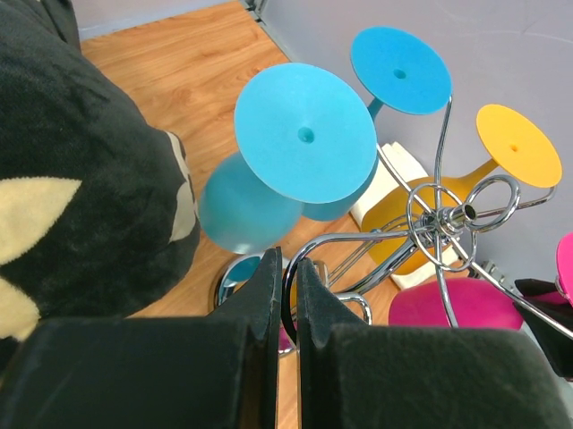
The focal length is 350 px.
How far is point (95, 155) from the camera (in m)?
0.248
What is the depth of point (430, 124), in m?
0.641
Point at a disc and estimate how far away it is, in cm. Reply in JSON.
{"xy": [305, 133], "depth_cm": 17.5}
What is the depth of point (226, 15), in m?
0.658
